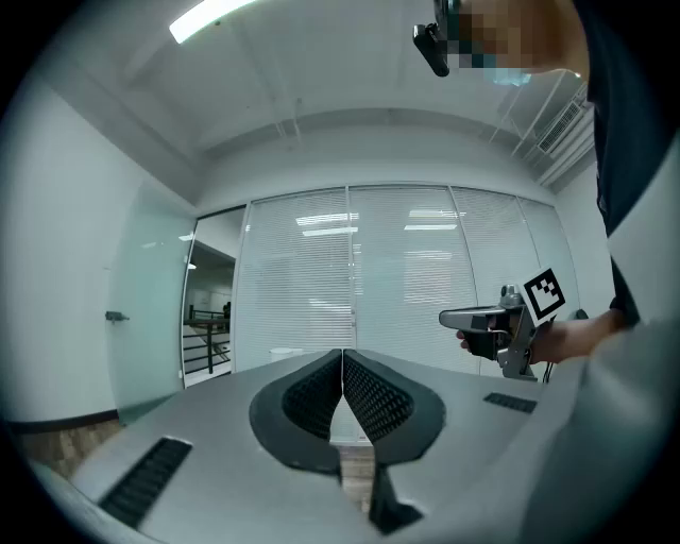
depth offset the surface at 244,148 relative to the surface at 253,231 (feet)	1.2
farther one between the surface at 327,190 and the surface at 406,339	surface at 327,190
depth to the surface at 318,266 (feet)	4.6
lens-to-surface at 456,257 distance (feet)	4.3
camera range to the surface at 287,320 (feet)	4.3
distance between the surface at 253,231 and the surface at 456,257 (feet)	6.7
